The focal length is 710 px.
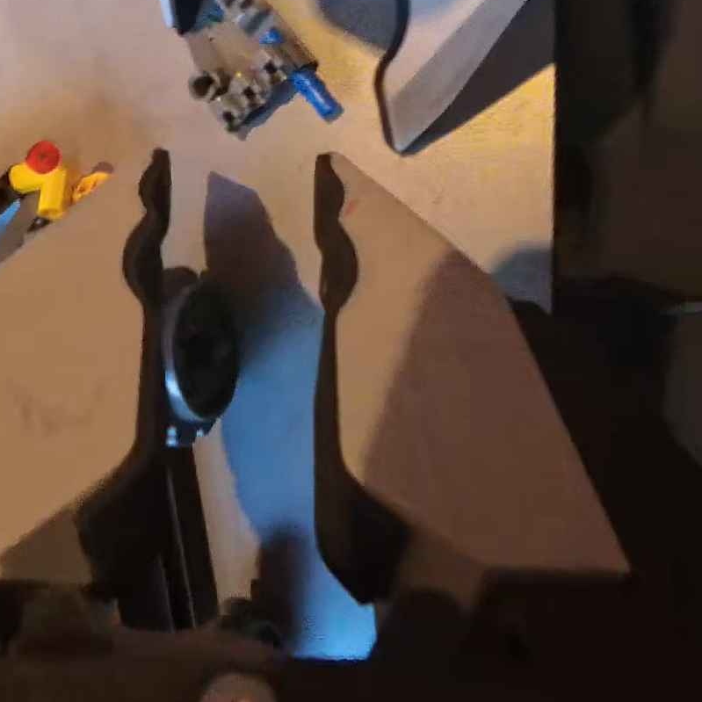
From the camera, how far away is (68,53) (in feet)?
0.558

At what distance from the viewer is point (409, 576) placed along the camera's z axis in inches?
2.94

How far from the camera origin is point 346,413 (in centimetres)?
8.1

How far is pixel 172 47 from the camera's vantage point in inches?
6.47

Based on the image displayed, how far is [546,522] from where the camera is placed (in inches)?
2.93

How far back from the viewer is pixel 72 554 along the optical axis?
68mm

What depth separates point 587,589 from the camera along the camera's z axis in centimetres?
7.1
